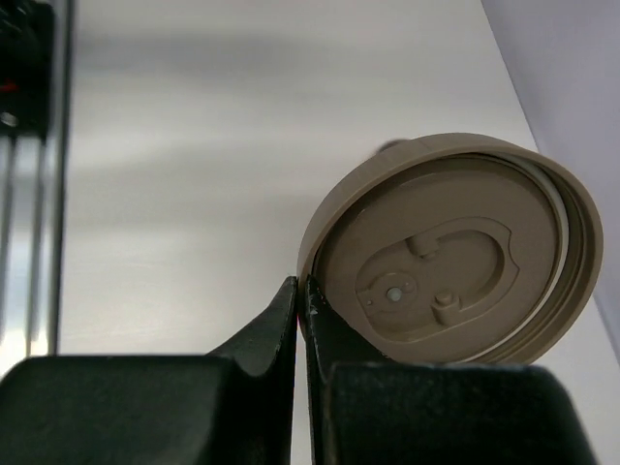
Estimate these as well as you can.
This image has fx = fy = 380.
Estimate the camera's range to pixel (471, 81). about 659 millimetres
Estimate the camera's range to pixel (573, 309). about 157 millimetres
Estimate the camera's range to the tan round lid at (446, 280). about 162 millimetres
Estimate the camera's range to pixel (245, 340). about 88 millimetres
